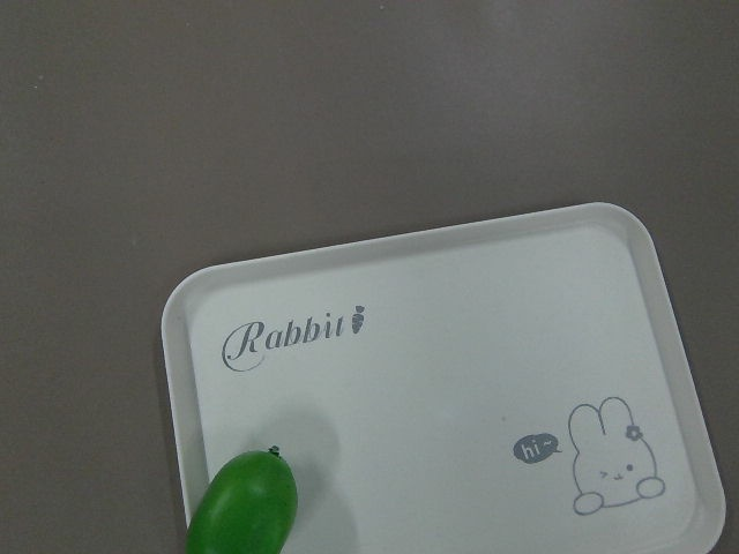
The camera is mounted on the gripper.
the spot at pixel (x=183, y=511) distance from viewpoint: 0.298 metres
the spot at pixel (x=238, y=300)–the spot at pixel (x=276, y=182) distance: 0.078 metres
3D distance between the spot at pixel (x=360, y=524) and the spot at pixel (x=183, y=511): 0.099 metres
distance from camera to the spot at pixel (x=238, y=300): 0.322 metres
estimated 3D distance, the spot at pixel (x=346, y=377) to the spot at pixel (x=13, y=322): 0.195 metres
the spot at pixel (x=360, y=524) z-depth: 0.304 metres
